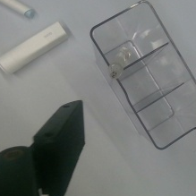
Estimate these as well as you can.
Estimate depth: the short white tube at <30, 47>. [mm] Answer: 250
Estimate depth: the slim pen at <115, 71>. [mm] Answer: 167
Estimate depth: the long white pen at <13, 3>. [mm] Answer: 262
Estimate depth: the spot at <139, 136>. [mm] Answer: 266
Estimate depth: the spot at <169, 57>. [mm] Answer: 186
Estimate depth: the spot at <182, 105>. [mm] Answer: 238
